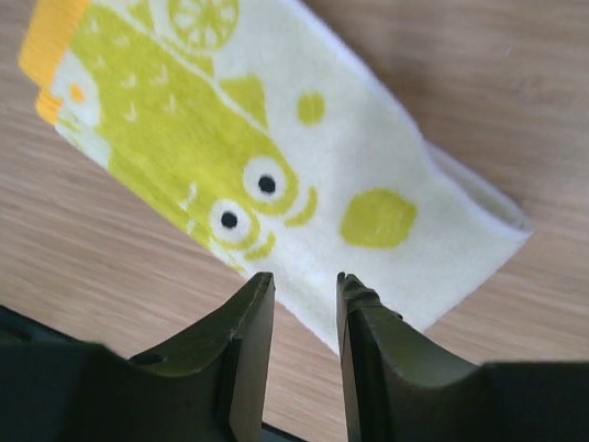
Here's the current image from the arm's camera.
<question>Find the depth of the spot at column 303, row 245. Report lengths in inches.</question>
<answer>8.6 in</answer>
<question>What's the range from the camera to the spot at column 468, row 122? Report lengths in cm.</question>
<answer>17.5 cm</answer>
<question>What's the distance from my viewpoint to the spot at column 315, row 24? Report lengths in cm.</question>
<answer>17.3 cm</answer>
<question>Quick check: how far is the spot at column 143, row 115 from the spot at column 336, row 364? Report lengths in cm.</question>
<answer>17.7 cm</answer>
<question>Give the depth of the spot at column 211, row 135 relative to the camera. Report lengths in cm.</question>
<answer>21.4 cm</answer>
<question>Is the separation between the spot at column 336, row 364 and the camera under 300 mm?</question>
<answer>yes</answer>
